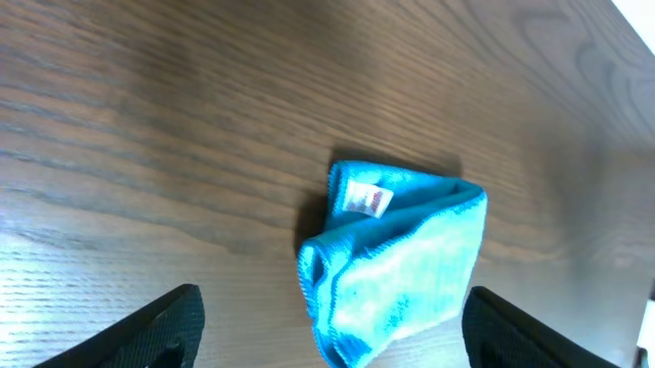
Work out how far left or right the white tag at <366, 199> is from the claw.
Answer: Looks like 25 mm to the right.
Compute the distance along the gripper's forward axis from the finger tips to the cloth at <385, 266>.
Answer: Something like 99 mm.
To get my fingers lined up with the cloth, which way and how far do I move sideways?
Answer: Looks like 37 mm to the right.
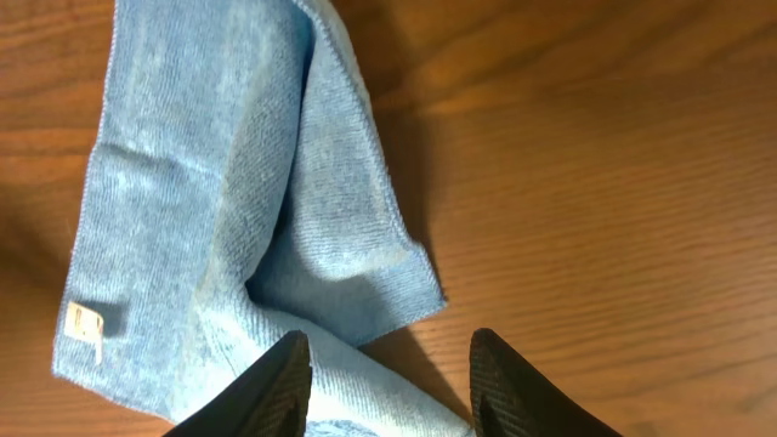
Work out how far left or right the cloth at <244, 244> is from the claw.
Answer: Looks like 68 mm to the left.
Compute the distance along the gripper's forward axis from the finger tips to the white tag.
Answer: Something like 113 mm.
To get my fingers lined up with the white tag, which way and how far do I move sideways?
Answer: Looks like 181 mm to the left.
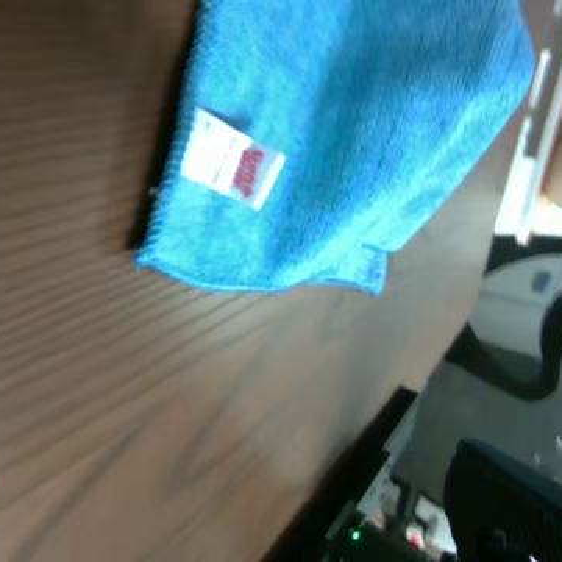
Work out how far left or right the white tag is from the claw.
Answer: Looks like 8 mm to the right.
Compute the distance along the gripper's forward axis from the finger tips to the cloth at <372, 86>.
Answer: Something like 155 mm.
To get my fingers lined up with the cloth at <372, 86>, which way and how far do I move sideways?
Answer: Looks like 69 mm to the right.
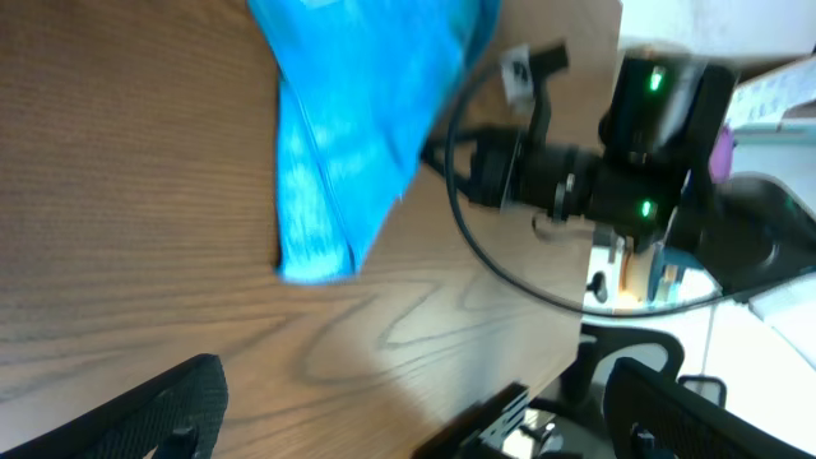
Work out how far left or right the cloth at <375, 56> is from the claw.
Answer: Looks like 27 mm to the left.
Compute the distance along the gripper's forward axis from the finger tips to the white tag at <517, 77>.
Answer: Something like 274 mm.
To get my fingers lined up with the white tag at <517, 77>, which way and how far do I move sideways?
Answer: Looks like 84 mm to the right.
